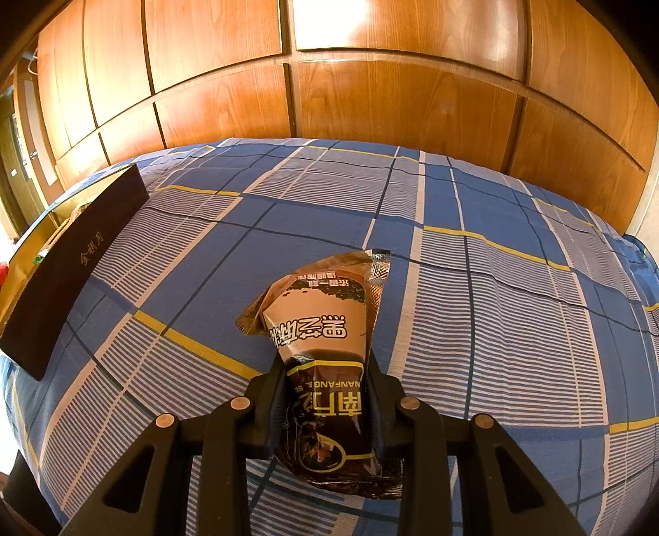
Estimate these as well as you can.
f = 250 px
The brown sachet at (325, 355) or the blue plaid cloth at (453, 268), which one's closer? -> the brown sachet
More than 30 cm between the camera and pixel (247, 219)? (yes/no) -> no
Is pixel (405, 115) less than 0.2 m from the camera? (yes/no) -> no
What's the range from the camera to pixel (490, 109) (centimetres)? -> roughly 25.7 cm
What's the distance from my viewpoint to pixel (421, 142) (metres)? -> roughly 0.349 m
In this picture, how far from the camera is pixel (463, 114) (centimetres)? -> roughly 28.4 cm
